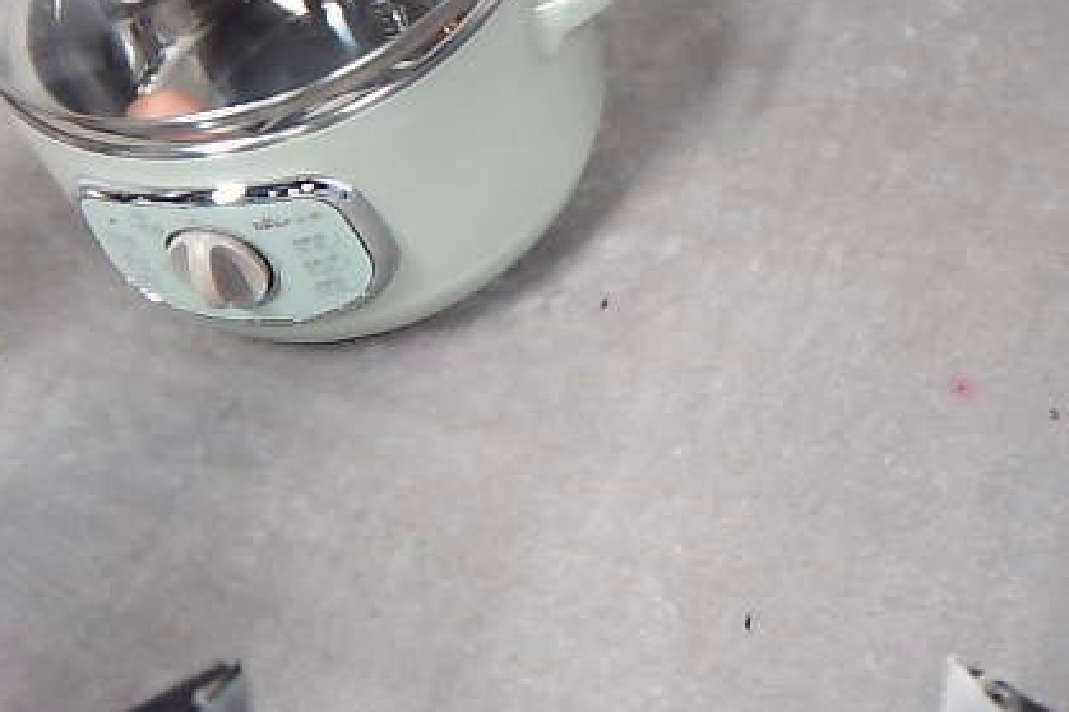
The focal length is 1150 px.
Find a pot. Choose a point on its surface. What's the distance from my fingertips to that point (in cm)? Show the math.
Where the fingertips would meet: at (619, 692), depth ≈ 13.4 cm
Pot: at (320, 93), depth ≈ 40.0 cm
Ahead = object depth - fingertip depth = 40.0 - 13.4 = 26.6 cm
Right of the fingertips ≈ -10.4 cm
Down from the fingertips ≈ -15.7 cm
Total distance = sqrt(ahead^2 + right^2 + down^2) = sqrt(26.6^2 + (-10.4)^2 + (-15.7)^2) = 32.6 cm
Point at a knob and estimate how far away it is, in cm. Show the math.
Pixel: (223, 269)
Opposite edges: (184, 230), (256, 302)
Apparent size = sqrt((256 - 184)^2 + (302 - 230)^2) = 102 px
Physical size ≈ 3.7 cm
Distance = focal length * physical size / apparent size = 1150 * 3.7 / 102 = 41.7 cm
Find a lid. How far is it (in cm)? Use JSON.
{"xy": [159, 8], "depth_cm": 50.8}
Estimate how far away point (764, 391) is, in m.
0.48
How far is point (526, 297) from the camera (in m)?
0.52
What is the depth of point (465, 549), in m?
0.46
